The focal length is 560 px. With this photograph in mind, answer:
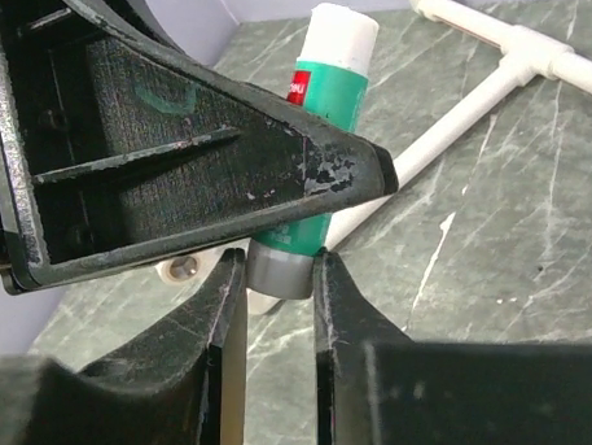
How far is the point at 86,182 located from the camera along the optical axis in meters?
0.139

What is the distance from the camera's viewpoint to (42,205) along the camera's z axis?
132mm

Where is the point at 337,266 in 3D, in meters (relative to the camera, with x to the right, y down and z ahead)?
(0.009, 0.010, 0.128)

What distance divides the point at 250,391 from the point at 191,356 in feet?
1.570

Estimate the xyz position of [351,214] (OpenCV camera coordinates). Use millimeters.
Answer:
(55, -8, 550)

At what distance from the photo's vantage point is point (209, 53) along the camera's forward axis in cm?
92.6

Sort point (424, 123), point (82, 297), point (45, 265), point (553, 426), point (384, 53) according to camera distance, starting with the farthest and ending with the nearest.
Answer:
point (82, 297), point (384, 53), point (424, 123), point (45, 265), point (553, 426)

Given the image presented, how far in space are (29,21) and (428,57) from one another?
56.2cm

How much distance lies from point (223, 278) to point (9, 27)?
82mm

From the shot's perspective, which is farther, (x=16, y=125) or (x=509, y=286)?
(x=509, y=286)

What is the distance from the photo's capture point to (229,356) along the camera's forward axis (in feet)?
0.307

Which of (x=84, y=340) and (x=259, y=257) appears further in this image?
(x=84, y=340)

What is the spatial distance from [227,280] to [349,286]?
25 millimetres

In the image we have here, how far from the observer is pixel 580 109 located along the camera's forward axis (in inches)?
19.49

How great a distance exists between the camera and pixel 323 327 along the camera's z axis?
0.094m

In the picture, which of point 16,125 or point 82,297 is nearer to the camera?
point 16,125

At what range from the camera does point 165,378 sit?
2.73 inches

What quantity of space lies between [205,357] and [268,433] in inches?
17.94

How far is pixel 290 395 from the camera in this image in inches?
20.18

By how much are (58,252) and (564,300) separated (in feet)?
1.281

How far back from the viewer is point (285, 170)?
13.2 cm

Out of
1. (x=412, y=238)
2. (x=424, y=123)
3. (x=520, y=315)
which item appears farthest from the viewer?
(x=424, y=123)

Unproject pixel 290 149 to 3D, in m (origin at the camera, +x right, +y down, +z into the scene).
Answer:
(-0.001, -0.017, 0.131)
